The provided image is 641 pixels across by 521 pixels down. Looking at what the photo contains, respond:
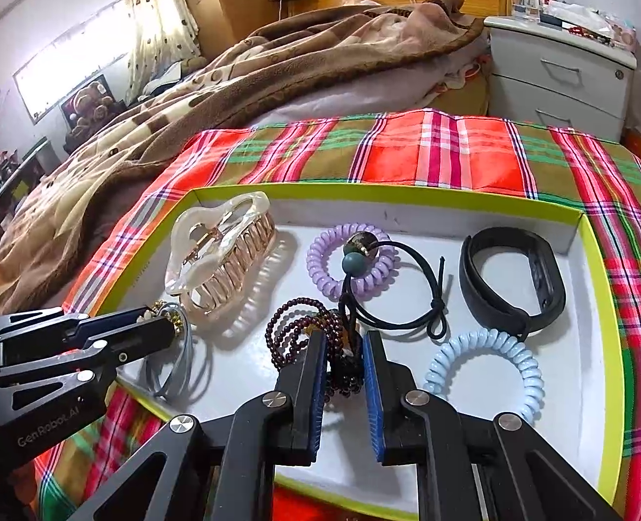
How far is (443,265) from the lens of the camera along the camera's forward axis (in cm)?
15.7

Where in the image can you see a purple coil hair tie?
[321, 248]

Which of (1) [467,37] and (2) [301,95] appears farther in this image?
(1) [467,37]

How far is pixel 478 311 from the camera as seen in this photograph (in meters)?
0.128

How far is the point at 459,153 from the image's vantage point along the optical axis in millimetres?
216

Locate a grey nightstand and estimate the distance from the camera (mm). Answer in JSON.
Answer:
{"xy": [560, 67], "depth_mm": 425}

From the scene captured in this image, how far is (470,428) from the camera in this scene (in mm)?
62

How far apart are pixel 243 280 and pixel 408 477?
137 mm

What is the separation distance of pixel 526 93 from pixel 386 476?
850 mm

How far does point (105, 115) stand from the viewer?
1.472 m

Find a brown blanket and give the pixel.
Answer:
(227, 78)

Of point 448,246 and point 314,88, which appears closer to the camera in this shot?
point 448,246

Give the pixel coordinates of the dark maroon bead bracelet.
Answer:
(294, 328)

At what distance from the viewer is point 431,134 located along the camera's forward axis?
0.234m

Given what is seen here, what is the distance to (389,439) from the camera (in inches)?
2.45

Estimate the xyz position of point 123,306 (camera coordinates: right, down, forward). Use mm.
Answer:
(-140, 31, 179)

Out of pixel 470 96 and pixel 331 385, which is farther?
pixel 470 96

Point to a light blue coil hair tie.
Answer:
(483,371)

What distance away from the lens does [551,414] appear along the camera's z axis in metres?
0.091

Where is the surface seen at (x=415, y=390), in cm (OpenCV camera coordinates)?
(2.6, 3.7, 7.7)

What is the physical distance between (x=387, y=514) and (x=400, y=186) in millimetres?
156

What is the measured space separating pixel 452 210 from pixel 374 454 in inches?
5.17

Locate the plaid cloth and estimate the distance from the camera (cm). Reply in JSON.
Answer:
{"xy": [442, 151], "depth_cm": 21.8}
